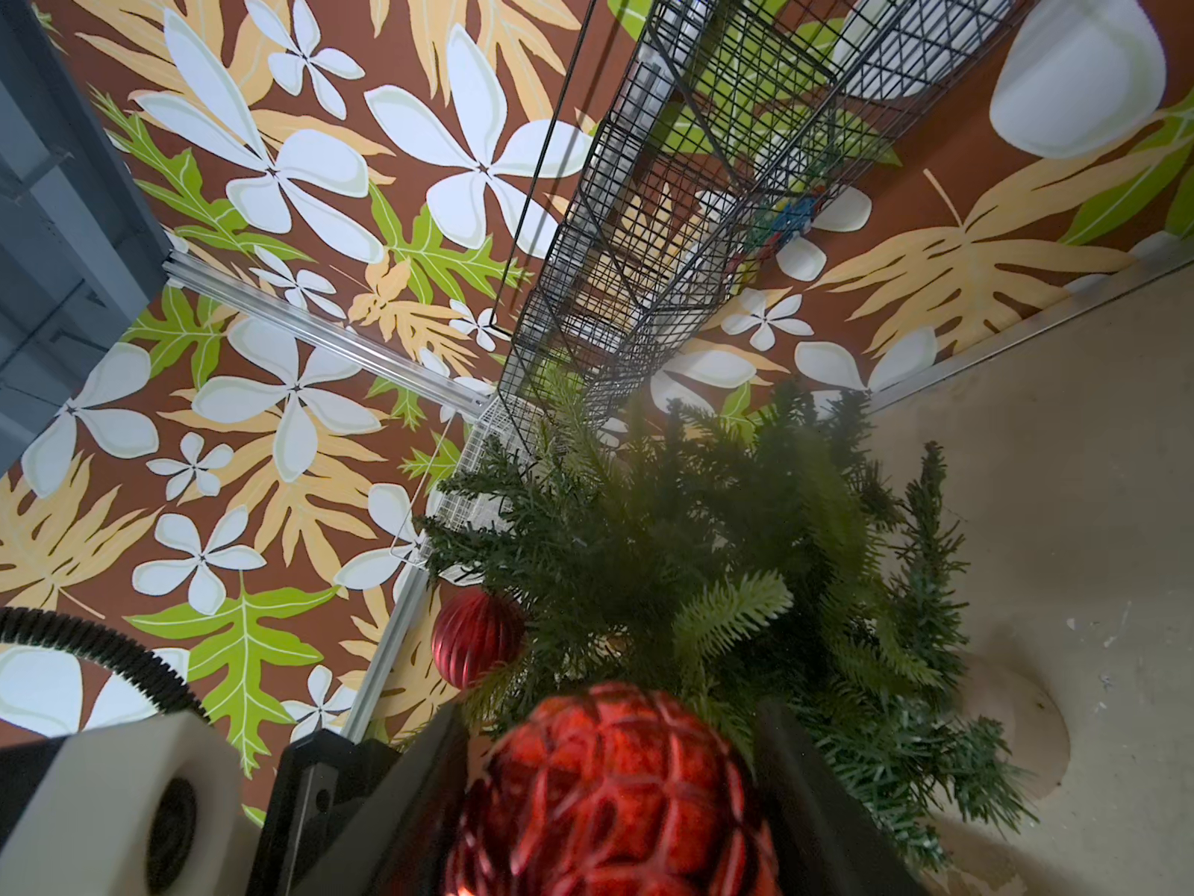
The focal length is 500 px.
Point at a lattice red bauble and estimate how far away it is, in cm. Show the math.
Location: (614, 797)
Endpoints: (470, 789), (752, 789)
Apparent size = 752 − 470 = 282 px
True size ≈ 4.1 cm
Depth = focal length × true size / apparent size = 500 × 4.1 / 282 = 7.3 cm
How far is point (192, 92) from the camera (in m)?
0.512
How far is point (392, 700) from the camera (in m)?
0.754
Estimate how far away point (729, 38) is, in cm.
34.9
